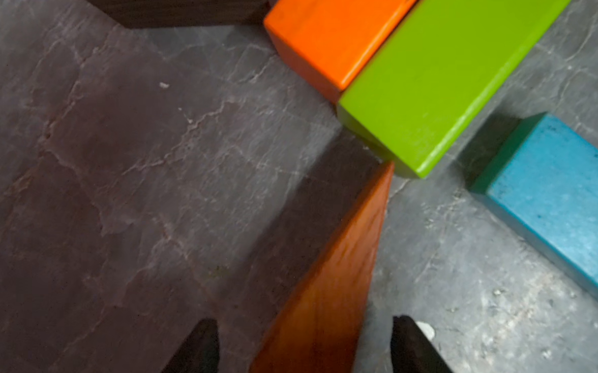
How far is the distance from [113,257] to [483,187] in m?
0.13

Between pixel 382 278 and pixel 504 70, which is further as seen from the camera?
pixel 382 278

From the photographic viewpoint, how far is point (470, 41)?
8.6 centimetres

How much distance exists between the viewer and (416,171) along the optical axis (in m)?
0.09

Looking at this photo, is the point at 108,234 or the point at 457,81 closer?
the point at 457,81

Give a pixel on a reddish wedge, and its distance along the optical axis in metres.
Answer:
(323, 292), 0.091 metres

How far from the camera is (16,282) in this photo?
0.448 ft

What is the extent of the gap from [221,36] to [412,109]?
77 millimetres

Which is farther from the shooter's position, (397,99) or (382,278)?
(382,278)

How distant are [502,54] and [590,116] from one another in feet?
0.17

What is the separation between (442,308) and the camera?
0.382 ft

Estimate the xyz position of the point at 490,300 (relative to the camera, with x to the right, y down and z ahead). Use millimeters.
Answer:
(62, 34, 114)

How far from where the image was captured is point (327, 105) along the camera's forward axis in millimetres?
119

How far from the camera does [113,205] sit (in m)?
0.13

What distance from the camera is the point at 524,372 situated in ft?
0.37

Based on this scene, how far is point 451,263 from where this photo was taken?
116 millimetres

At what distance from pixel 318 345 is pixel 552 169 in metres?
0.08

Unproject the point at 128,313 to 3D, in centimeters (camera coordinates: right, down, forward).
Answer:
(-6.1, 4.2, 13.1)
